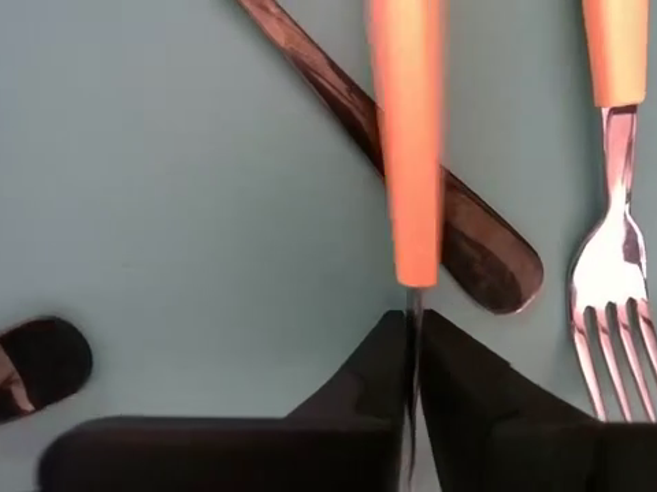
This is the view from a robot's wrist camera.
Q: What distance separates the spot at pixel (x=635, y=135) from the spot at pixel (x=460, y=196) (centimeters)? A rough figure will do.
A: ~5 centimeters
Q: What distance separates the spot at pixel (x=560, y=309) from the camera (centimeters)? A rough figure will do.
A: Around 11 centimeters.
Q: Camera-wise, the spot at pixel (x=377, y=362) or the spot at pixel (x=460, y=196), which is closer?
A: Closer: the spot at pixel (x=377, y=362)
Q: Depth of the spot at pixel (x=305, y=249) from the viewer (centimeters)? A rough figure will do.
A: It's about 10 centimeters away.
Q: Quick sanity check: the spot at pixel (x=635, y=135) more than 7 centimeters out from the camera? (yes/no)
A: yes
